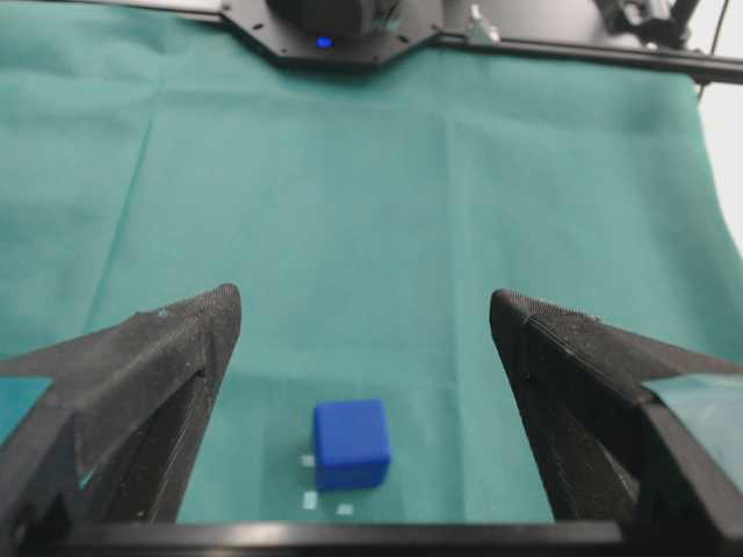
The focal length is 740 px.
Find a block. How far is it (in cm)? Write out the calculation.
Pixel: (351, 443)
Opposite edges: (348, 401), (354, 489)
Size in pixels = sqrt((354 - 348)^2 + (489 - 401)^2) = 88 px
Physical size ≈ 5.0 cm
Depth = focal length * physical size / size in pixels = 740 * 5.0 / 88 = 42.0 cm
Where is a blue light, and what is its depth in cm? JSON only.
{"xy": [323, 43], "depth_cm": 63.0}
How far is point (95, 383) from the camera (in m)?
0.098
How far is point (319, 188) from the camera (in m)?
0.557
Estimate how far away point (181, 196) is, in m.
0.539
